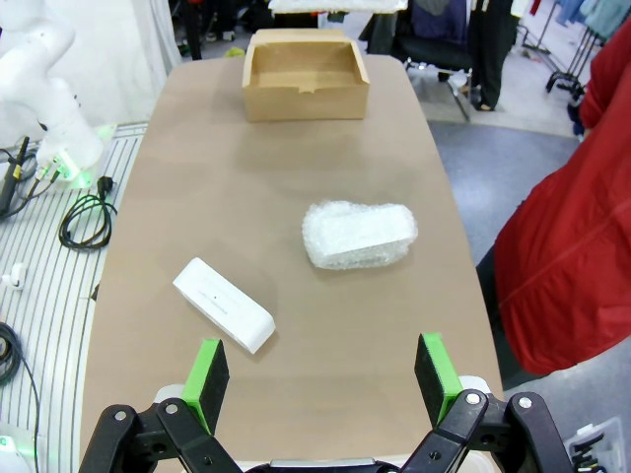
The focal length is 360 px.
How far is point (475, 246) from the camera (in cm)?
162.7
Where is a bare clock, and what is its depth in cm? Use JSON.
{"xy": [224, 304], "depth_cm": 41.7}
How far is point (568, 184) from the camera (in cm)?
44.5
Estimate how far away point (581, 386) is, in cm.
125.8
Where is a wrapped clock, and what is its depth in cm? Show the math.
Location: (357, 236)
Endpoints: (303, 235), (417, 235)
Span in the image = 417 - 303 = 114 px
Actual span ≈ 15.5 cm
Distance from the camera = focal length × actual span / span in the image = 360 × 15.5 / 114 = 48.9 cm
